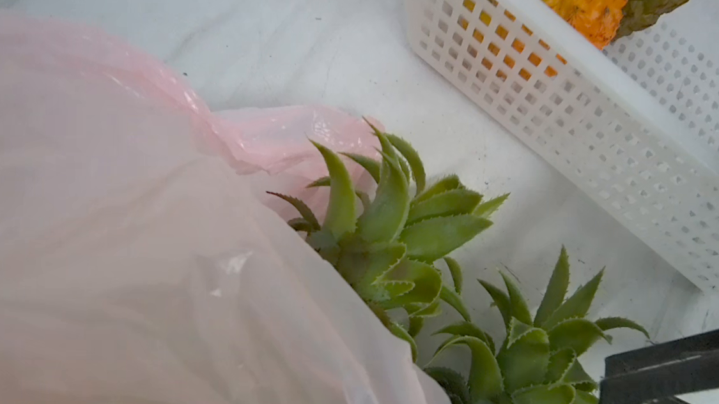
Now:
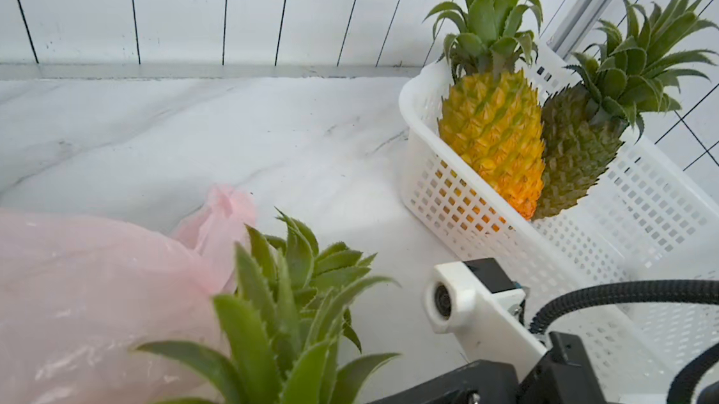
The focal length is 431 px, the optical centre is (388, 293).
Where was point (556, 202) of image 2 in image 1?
[653, 4]
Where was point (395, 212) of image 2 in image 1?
[401, 65]
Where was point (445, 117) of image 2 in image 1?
out of view
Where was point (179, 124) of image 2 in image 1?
out of view
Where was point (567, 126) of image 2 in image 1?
out of view
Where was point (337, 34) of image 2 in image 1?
out of view
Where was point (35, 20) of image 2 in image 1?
out of view
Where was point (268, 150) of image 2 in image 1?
out of view
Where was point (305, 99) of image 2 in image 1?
out of view
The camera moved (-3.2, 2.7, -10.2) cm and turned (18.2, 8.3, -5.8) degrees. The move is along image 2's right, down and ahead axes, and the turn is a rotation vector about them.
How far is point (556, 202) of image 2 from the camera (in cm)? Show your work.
In image 1: (653, 4)
Lens distortion: small, but non-square pixels can throw off triangulation
Estimated depth ≈ 44.8 cm
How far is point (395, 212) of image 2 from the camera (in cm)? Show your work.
In image 1: (401, 65)
Lens distortion: small, but non-square pixels can throw off triangulation
Estimated depth ≈ 41.8 cm
